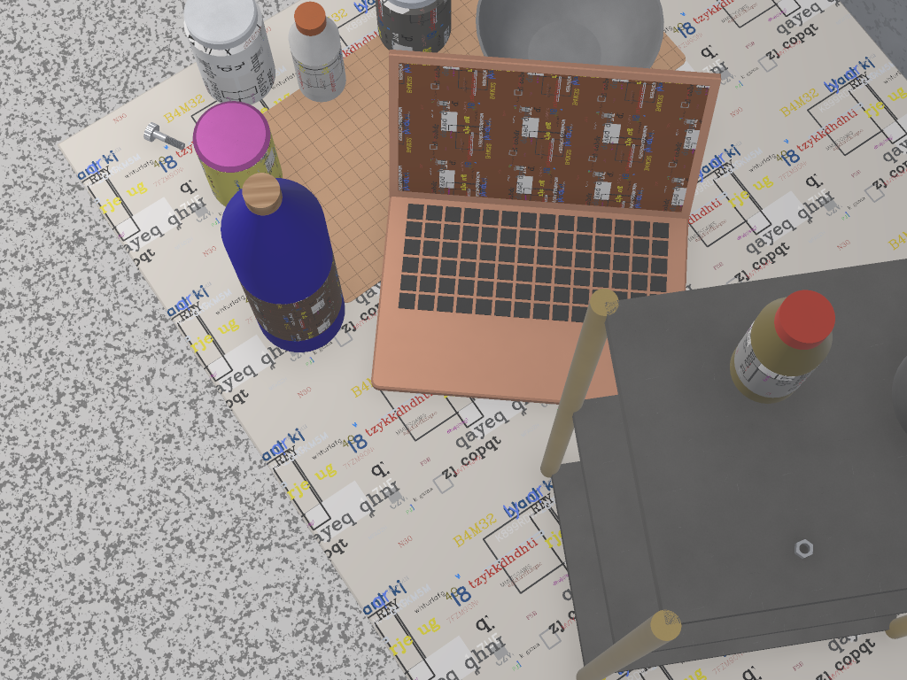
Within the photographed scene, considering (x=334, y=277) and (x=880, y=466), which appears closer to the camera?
(x=880, y=466)

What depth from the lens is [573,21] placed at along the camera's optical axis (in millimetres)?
1516

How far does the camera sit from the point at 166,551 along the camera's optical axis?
6.611 ft

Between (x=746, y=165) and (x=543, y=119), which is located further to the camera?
(x=746, y=165)

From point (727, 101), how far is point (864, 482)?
2.374 ft

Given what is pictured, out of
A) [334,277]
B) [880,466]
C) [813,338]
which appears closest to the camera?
[813,338]

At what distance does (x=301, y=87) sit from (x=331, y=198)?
0.122 meters

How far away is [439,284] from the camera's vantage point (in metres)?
1.423

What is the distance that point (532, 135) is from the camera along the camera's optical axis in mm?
1371

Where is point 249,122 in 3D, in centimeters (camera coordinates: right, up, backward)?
(-19.4, 20.7, -136.7)

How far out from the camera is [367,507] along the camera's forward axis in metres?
1.374

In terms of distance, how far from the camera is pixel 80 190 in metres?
2.169

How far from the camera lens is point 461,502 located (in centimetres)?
137.6

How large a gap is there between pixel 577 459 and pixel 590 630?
16.5cm

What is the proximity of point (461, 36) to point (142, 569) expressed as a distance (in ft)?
3.025

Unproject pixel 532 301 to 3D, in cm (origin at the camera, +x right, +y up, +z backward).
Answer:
(7.8, 3.8, -142.0)

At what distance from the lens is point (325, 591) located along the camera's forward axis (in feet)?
6.559
